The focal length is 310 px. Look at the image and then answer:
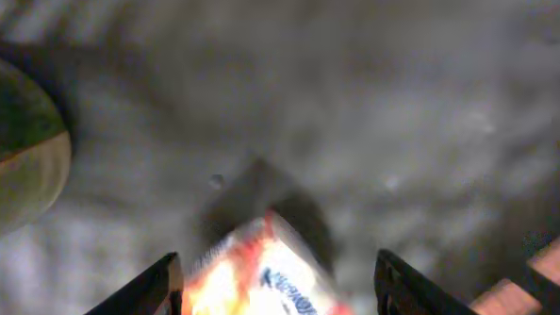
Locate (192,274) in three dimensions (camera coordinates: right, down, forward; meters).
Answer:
(-0.036, 0.048, 0.126)

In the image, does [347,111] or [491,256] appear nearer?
[347,111]

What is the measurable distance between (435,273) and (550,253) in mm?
63

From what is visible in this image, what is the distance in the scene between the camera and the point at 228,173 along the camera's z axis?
12.9 centimetres

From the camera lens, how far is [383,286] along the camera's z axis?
8.1 cm

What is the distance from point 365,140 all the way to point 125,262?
11.7cm

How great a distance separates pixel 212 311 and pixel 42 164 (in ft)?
0.260

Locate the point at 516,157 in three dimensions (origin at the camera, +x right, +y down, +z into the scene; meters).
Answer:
(0.111, 0.000, 0.143)

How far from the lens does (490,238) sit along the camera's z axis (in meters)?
0.151

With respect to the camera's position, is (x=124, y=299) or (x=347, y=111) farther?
(x=347, y=111)

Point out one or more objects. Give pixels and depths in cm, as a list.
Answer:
- orange-red packet (260, 291): 11.4 cm

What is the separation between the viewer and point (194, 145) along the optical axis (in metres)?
0.124

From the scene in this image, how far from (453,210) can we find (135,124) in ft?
0.485

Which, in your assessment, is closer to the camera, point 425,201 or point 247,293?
point 247,293

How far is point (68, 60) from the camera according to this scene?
11.2 centimetres

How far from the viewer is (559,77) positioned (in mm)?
135

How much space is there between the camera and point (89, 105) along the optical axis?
0.116 metres

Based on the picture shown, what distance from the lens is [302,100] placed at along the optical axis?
0.125 meters
